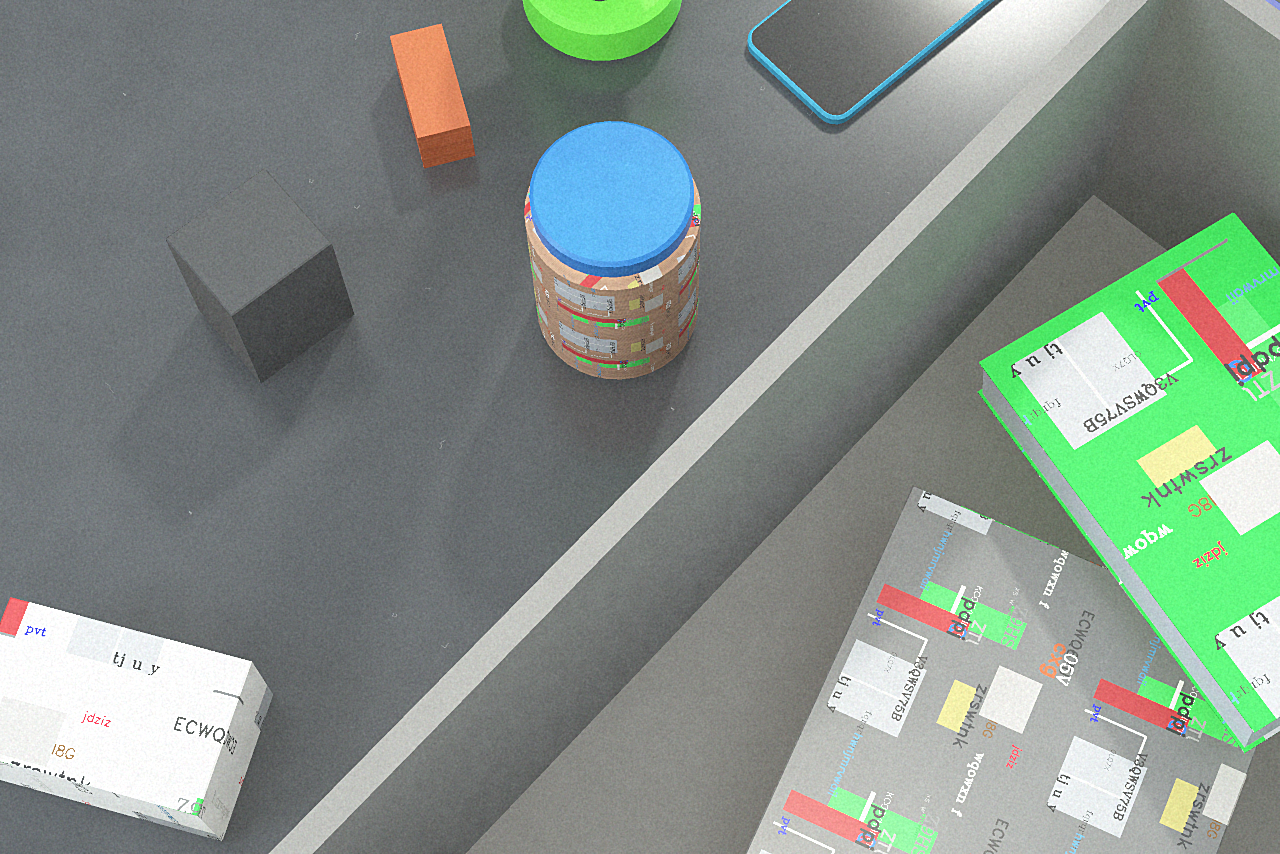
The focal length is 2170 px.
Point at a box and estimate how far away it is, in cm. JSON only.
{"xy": [126, 718], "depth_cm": 102.7}
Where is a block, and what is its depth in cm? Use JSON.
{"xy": [433, 96], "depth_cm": 118.6}
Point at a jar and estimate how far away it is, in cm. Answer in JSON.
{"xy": [614, 249], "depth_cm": 103.6}
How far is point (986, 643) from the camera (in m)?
1.04
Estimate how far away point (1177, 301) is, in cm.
105.0
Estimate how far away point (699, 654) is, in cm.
109.6
